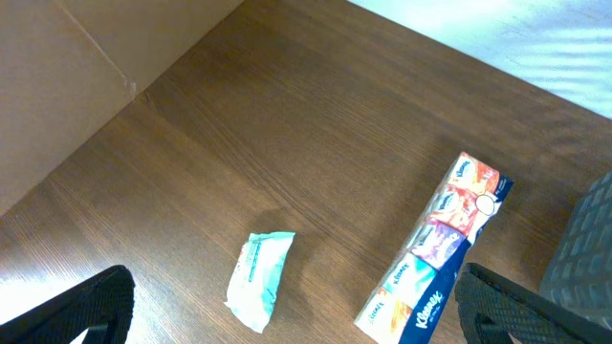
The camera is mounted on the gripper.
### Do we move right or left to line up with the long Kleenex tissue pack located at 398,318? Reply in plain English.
To bring the tool in line with the long Kleenex tissue pack located at 398,318, nudge it right.

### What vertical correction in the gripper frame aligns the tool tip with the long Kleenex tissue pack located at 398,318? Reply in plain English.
For the arm to point straight at the long Kleenex tissue pack located at 398,318, its up/down shift in the gripper's frame is 8.9 inches down.

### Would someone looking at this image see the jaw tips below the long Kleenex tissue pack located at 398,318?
No.

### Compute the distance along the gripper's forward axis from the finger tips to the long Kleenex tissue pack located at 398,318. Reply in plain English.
Measured along the approach axis, the fingertips are short of the long Kleenex tissue pack located at 398,318 by 6.6 inches.

